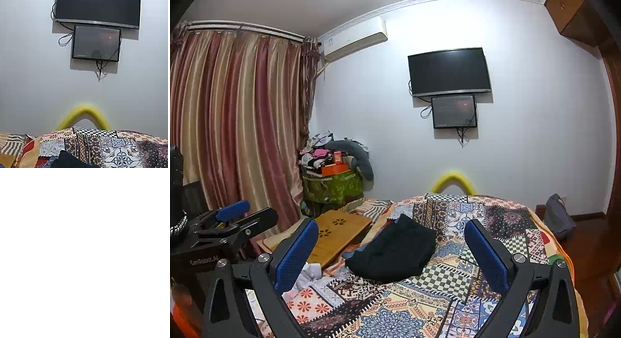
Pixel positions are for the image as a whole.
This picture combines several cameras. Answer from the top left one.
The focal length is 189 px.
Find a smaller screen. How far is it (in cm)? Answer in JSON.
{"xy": [96, 43], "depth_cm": 149.4}
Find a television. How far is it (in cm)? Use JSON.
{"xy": [99, 0], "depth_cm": 139.7}
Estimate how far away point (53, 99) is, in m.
1.680
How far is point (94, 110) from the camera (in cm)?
169.5
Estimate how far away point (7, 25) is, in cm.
148.4
